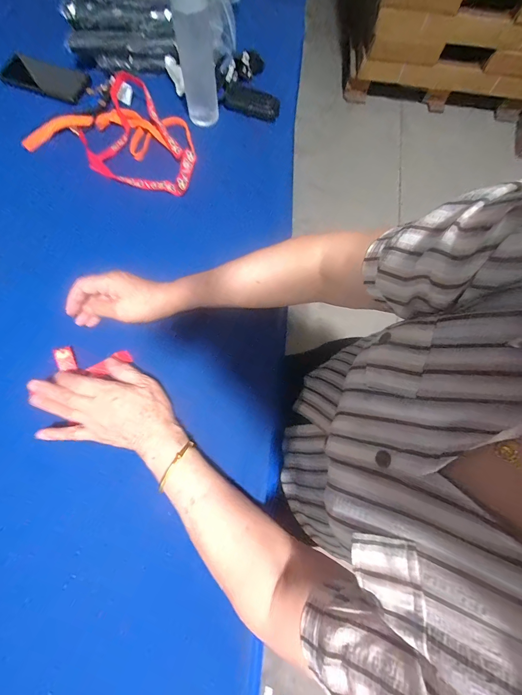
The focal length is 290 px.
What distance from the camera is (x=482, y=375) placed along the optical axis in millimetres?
196

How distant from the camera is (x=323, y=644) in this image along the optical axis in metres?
0.23

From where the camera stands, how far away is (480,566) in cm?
16.9

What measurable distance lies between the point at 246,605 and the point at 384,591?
0.15m

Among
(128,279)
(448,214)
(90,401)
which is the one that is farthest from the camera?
(128,279)

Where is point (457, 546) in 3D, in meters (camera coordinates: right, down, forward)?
(0.122, 0.124, 0.182)

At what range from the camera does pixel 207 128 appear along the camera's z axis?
0.59m

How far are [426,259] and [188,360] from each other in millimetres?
431

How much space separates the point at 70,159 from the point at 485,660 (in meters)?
0.85

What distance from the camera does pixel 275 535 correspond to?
13.03 inches

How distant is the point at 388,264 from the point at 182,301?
263 millimetres

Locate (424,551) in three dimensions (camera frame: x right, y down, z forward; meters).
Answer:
(0.108, 0.135, 0.194)

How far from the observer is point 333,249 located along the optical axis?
0.35 meters

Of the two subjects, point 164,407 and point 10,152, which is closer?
point 164,407

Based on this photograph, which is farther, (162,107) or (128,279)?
(162,107)

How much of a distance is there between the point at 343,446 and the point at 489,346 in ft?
0.47

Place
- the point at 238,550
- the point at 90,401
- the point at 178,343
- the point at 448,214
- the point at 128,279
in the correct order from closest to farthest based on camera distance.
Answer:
the point at 448,214
the point at 238,550
the point at 90,401
the point at 128,279
the point at 178,343

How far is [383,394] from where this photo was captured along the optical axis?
25.3 centimetres

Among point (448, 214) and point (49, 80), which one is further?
point (49, 80)

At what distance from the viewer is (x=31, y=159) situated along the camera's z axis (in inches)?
22.91

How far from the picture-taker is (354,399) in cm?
28.0

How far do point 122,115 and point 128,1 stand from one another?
18.6cm

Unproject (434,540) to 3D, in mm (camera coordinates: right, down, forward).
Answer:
(113, 126, 190)
